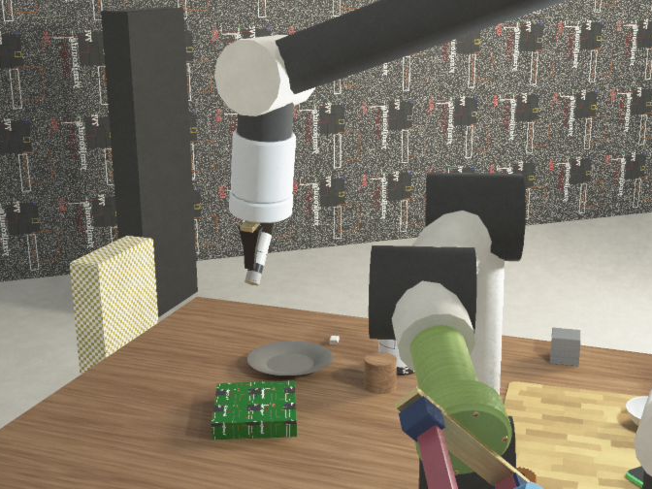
est. distance the plate at (289, 358) to the box at (254, 410) (meters) = 0.24
depth of the block at (565, 346) (meters) = 1.50
true distance the block at (565, 346) to the battery at (260, 258) (meters) = 0.64
the box at (254, 410) distance from lens (meters) = 1.30
the plate at (289, 358) distance to camera (meters) = 1.54
lens-to-battery at (260, 258) distance (meters) = 1.11
distance from the point at (633, 420) to the point at (231, 392) (meters) = 0.59
the point at (390, 278) depth value (meters) = 0.73
